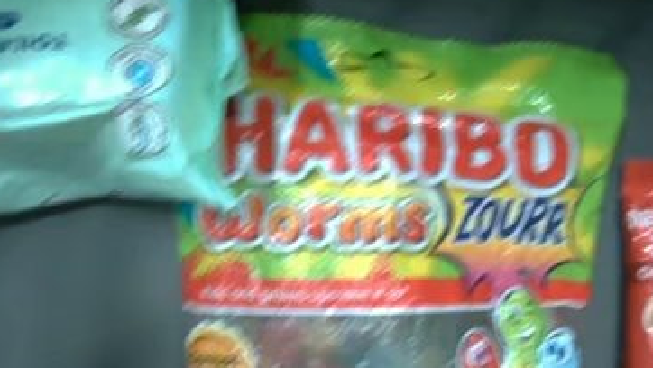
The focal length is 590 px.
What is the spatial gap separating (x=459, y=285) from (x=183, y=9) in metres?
0.103

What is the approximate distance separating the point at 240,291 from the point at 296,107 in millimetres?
54

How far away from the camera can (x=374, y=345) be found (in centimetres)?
16.1

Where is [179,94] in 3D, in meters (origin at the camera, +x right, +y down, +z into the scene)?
(-0.034, -0.020, 0.144)

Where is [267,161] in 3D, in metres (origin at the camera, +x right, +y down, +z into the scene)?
(-0.016, -0.006, 0.165)

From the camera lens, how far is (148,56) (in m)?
0.144

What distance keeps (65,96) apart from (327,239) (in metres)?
0.072

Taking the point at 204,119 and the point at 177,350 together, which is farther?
the point at 177,350

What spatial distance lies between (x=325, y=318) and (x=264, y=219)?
0.105 feet

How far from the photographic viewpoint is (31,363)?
17.7cm

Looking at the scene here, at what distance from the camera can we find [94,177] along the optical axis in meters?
0.155

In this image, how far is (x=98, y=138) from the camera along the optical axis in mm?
145

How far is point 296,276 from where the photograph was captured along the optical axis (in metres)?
0.161

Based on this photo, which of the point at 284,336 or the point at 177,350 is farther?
the point at 177,350

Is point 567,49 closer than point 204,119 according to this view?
No

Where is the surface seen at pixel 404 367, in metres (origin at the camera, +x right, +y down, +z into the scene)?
(0.022, 0.052, 0.162)

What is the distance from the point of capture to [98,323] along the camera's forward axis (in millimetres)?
179

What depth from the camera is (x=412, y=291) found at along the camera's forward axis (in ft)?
0.537

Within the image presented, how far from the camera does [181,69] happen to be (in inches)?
5.70

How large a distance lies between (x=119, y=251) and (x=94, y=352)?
0.031 m

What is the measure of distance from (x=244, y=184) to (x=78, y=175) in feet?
0.136
